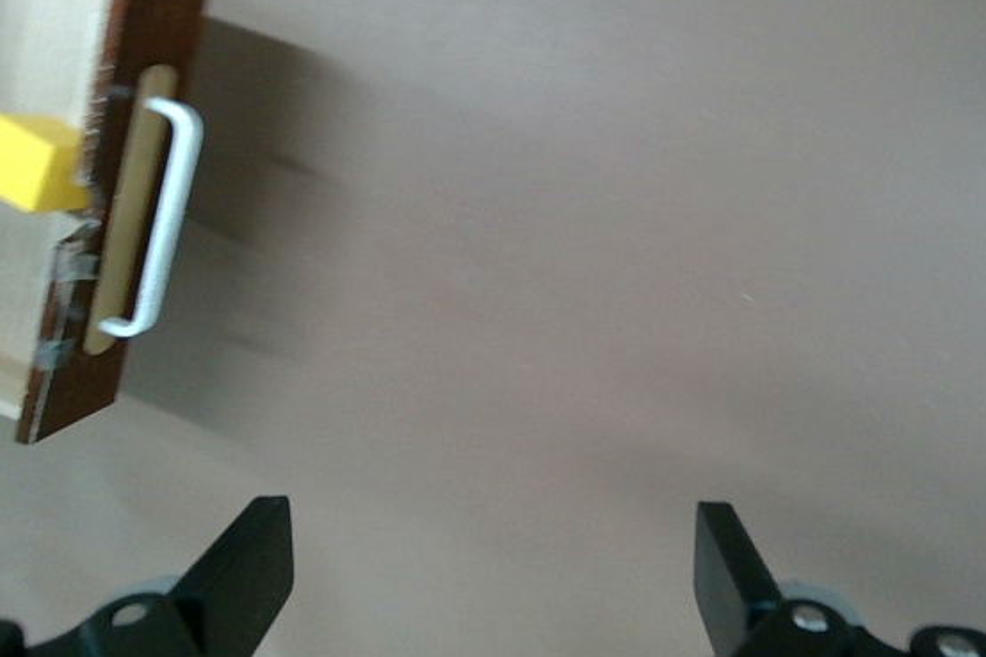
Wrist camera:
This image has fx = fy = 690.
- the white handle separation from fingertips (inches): 15.6
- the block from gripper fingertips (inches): 17.7
